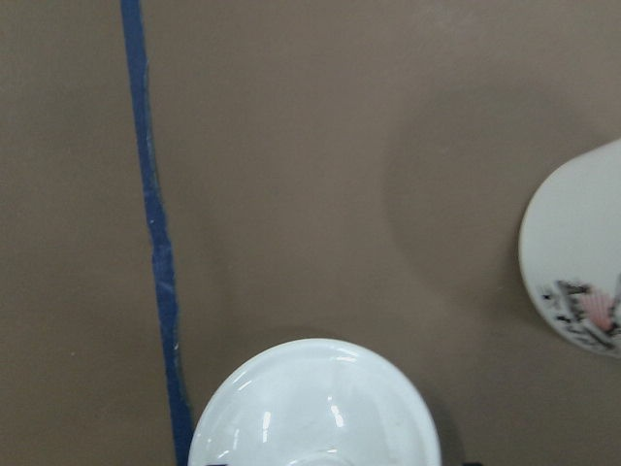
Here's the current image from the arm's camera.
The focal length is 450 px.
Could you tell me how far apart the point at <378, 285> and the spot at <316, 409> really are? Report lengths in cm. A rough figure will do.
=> 6 cm
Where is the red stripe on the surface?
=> The stripe is blue, not red.
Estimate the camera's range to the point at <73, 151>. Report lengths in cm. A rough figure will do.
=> 21 cm
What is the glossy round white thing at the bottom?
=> It looks like a white bowl or cup seen from above.
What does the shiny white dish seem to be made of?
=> It seems to be made of glazed ceramic.
